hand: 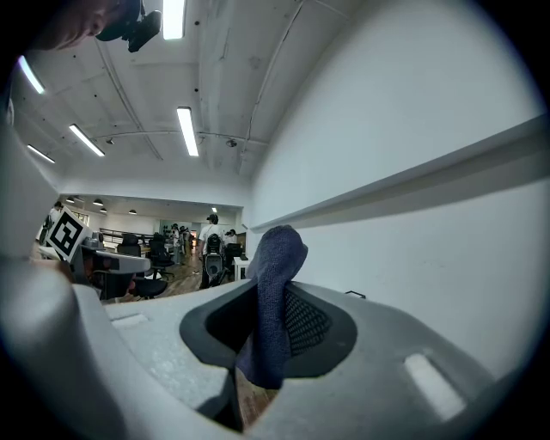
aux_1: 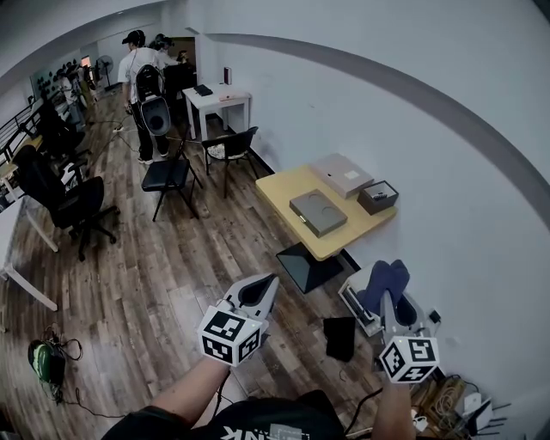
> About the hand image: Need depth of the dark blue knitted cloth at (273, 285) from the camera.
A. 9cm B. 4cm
A
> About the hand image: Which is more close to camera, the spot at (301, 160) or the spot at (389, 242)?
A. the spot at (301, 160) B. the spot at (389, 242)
B
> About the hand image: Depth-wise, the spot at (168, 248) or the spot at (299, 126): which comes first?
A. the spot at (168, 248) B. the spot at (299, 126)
B
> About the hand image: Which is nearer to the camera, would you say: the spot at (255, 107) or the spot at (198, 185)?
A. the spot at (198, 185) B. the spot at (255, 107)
B
